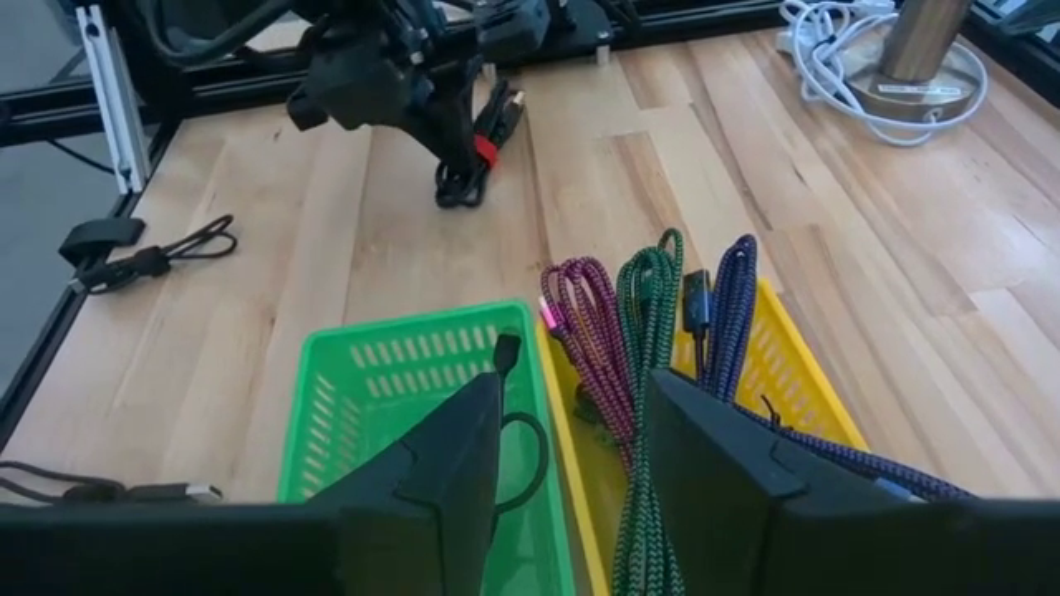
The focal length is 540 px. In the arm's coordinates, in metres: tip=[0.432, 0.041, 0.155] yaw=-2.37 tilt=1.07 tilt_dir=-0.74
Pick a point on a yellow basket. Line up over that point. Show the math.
Yellow basket: at (785, 378)
Where the gripper would land: (590, 541)
Offset right in the picture ≈ 0.092 m
Offset up in the picture ≈ 0.071 m
Picture right, in the arm's axes = (cos(yaw), sin(yaw)) = (cos(-2.37), sin(-2.37)) = (-0.717, -0.697)
Picture up, in the arm's axes = (-sin(yaw), cos(yaw)) = (0.697, -0.717)
Move = offset right × picture right + offset up × picture up = 0.092 × (-0.717, -0.697) + 0.071 × (0.697, -0.717) = (-0.016, -0.115) m
New position = tip + move = (0.432, 0.041) + (-0.016, -0.115) = (0.416, -0.074) m
Length of the move = √((-0.016)² + (-0.115)²) = 0.116 m
Lined up before moving (within 0.02 m)? 0.116 ≥ 0.02, so no
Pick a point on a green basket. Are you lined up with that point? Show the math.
Green basket: at (385, 366)
Where the gripper would land: (590, 541)
Offset right in the picture ≈ -0.100 m
Offset up in the picture ≈ 0.100 m
Picture right, in the arm's axes = (cos(yaw), sin(yaw)) = (cos(-2.37), sin(-2.37)) = (-0.717, -0.697)
Picture up, in the arm's axes = (-sin(yaw), cos(yaw)) = (0.697, -0.717)
Move = offset right × picture right + offset up × picture up = -0.100 × (-0.717, -0.697) + 0.100 × (0.697, -0.717) = (0.141, -0.002) m
New position = tip + move = (0.432, 0.041) + (0.141, -0.002) = (0.573, 0.039) m
Length of the move = √(0.141² + (-0.002)²) = 0.141 m
Lined up (within 0.02 m)? 0.141 ≥ 0.02, so no
